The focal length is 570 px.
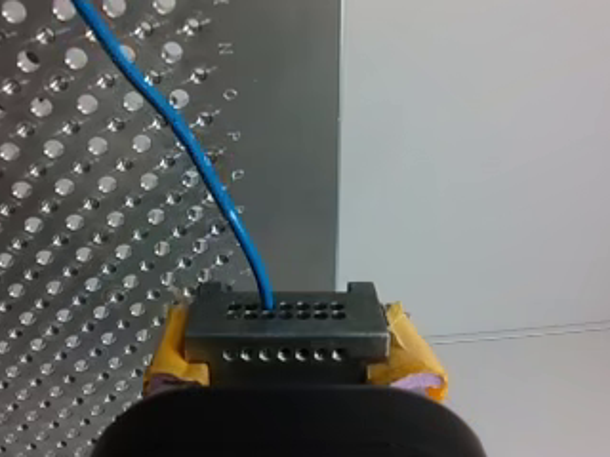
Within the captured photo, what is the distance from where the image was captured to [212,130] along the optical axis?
0.868 feet

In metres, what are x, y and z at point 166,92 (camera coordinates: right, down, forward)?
(-0.061, -0.060, 0.253)

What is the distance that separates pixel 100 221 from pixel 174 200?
39 millimetres

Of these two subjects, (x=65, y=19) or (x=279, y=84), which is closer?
(x=65, y=19)

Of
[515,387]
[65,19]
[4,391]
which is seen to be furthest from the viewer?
[515,387]

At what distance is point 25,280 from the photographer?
0.298 meters

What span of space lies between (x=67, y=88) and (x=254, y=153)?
8.7cm

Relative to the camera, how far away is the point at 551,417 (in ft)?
2.743

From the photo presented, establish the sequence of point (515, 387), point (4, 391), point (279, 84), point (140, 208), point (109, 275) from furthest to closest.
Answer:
point (515, 387) → point (4, 391) → point (109, 275) → point (140, 208) → point (279, 84)

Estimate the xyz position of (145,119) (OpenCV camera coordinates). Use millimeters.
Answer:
(-72, -50, 258)

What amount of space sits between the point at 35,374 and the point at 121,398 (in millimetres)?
53

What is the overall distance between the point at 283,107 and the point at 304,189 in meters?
0.044

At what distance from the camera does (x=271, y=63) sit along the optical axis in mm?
252

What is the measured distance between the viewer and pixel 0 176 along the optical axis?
26.6cm

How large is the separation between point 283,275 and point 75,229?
4.38 inches

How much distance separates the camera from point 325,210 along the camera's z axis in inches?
11.66

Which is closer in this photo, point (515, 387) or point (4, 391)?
point (4, 391)

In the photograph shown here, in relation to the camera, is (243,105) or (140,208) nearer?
(243,105)

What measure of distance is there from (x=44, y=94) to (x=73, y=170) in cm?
3.7

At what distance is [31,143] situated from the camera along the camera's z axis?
0.846 feet

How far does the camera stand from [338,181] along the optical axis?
0.288 meters

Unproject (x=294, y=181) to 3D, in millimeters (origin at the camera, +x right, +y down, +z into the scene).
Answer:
(-5, -23, 285)

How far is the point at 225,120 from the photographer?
0.864ft
